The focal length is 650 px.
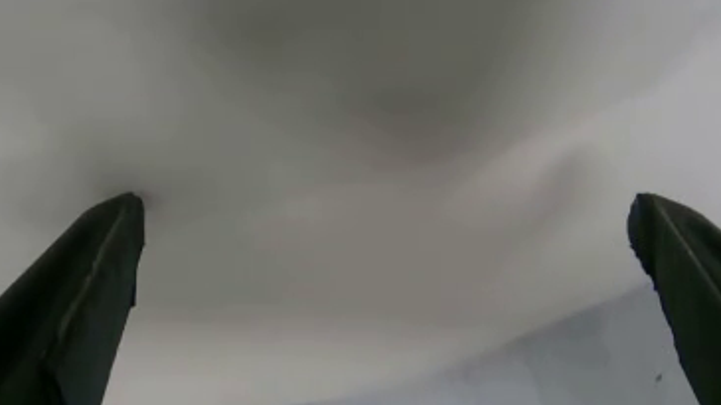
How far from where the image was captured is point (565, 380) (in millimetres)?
632

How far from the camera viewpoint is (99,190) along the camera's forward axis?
0.541ft

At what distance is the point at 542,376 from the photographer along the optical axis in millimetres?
645

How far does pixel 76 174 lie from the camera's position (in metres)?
0.156
